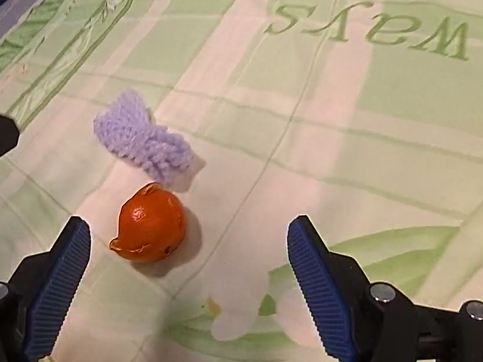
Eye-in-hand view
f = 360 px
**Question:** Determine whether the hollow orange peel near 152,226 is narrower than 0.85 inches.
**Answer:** No.

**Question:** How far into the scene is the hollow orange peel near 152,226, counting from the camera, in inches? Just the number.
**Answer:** 9.3

